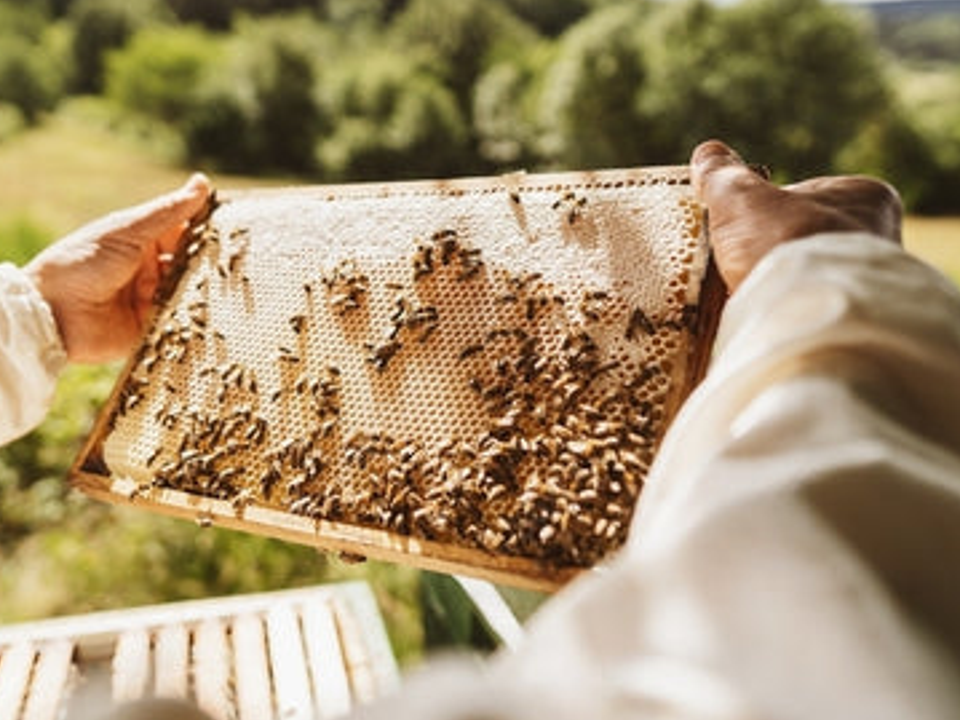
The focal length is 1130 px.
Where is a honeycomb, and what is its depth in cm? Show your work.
Pixel: (421, 368)
Edge pixels: (100, 421), (715, 319)
Span in pixels = √((715 - 100)² + (421 - 319)²) = 623 px
Physical span ≈ 41.0 cm
Distance from the camera = focal length · physical span / span in pixels = 1130 · 41.0 / 623 = 74.4 cm
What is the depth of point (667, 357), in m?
0.675
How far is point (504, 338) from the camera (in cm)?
72.9
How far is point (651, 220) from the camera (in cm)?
72.5
